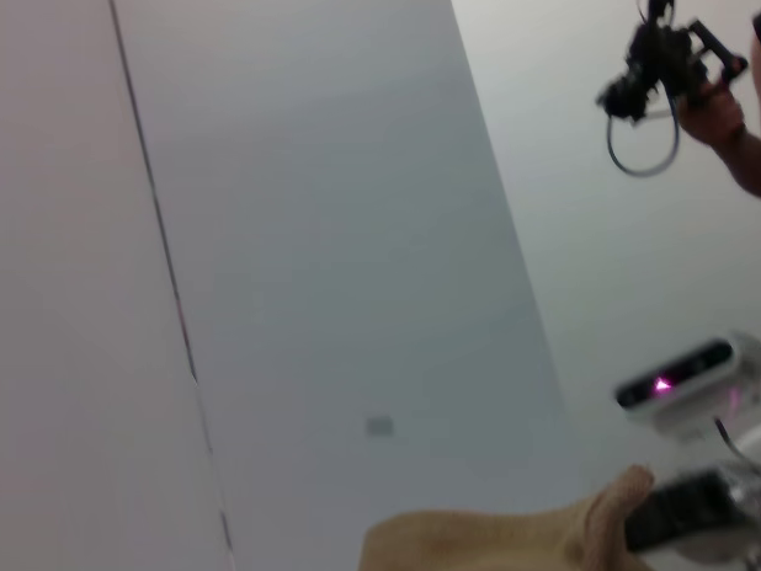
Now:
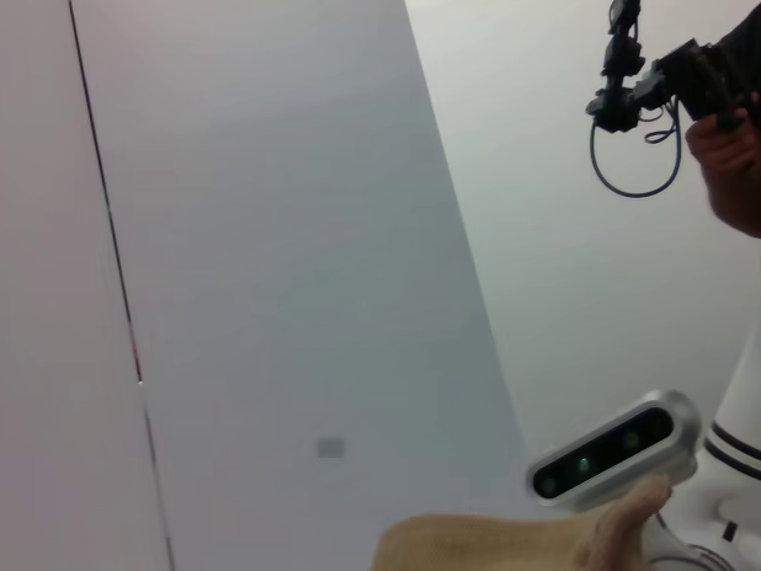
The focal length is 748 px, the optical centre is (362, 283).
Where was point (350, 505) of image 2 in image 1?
[401, 485]
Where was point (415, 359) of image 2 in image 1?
[463, 343]
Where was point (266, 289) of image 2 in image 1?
[313, 275]
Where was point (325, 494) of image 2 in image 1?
[377, 474]
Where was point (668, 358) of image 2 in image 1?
[705, 327]
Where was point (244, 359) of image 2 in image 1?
[293, 344]
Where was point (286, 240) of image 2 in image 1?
[332, 226]
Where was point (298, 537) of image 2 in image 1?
[351, 516]
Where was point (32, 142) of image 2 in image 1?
[82, 136]
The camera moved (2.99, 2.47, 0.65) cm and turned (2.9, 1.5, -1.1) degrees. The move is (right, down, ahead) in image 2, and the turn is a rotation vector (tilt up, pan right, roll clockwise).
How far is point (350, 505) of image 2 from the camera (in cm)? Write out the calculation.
Same point in image 1: (401, 485)
Lens distortion: small
Without the rotation = (401, 485) rotated by (-2.9, -1.5, 1.1) degrees = (378, 527)
Shift in x = 378 − 350 = 28 px
Pixels from centre = 378 − 362 = 16 px
Depth = (focal length × move right − pixels from centre × move ahead) / shift = (748 × 2.99 − 16 × 0.65) / 28 = (2236.52 − 10.4) / 28 = 2226.12 / 28 = 79.5 cm
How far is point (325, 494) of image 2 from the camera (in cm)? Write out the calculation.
Same point in image 1: (377, 474)
Lens distortion: small
Without the rotation = (377, 474) rotated by (-2.9, -1.5, 1.1) degrees = (353, 515)
Shift in x = 353 − 325 = 28 px
Pixels from centre = 353 − 362 = -9 px
Depth = (focal length × move right − pixels from centre × move ahead) / shift = (748 × 2.99 − (-9) × 0.65) / 28 = (2236.52 − (-5.85)) / 28 = 2242.37 / 28 = 80.1 cm
